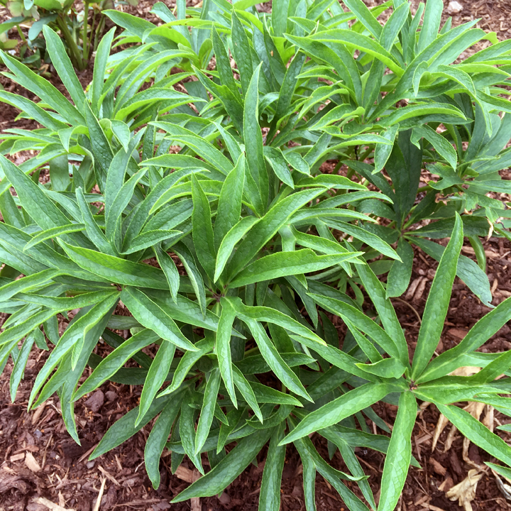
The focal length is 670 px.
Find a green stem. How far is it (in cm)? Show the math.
Position in the image: (71, 45)
Edges: (59, 16), (81, 70)
Span in pixels = √((81 − 59)² + (70 − 16)²) = 58 px
Physical span ≈ 7.5 cm
Distance = focal length × physical span / span in pixels = 670 × 7.5 / 58 = 86.6 cm
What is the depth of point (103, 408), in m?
0.63
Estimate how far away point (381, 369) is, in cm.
47.5
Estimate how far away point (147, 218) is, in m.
0.48
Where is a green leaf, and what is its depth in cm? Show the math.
Position in the image: (438, 301)
Edges: (415, 380), (459, 216)
Span in pixels = √((459 − 415)² + (380 − 216)²) = 170 px
Physical span ≈ 12.3 cm
Distance = focal length × physical span / span in pixels = 670 × 12.3 / 170 = 48.5 cm
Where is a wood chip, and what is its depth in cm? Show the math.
Position in the image: (50, 504)
Edges: (33, 499), (74, 510)
Span in pixels = √((74 − 33)² + (510 − 499)²) = 42 px
Physical span ≈ 3.7 cm
Distance = focal length × physical span / span in pixels = 670 × 3.7 / 42 = 59.0 cm
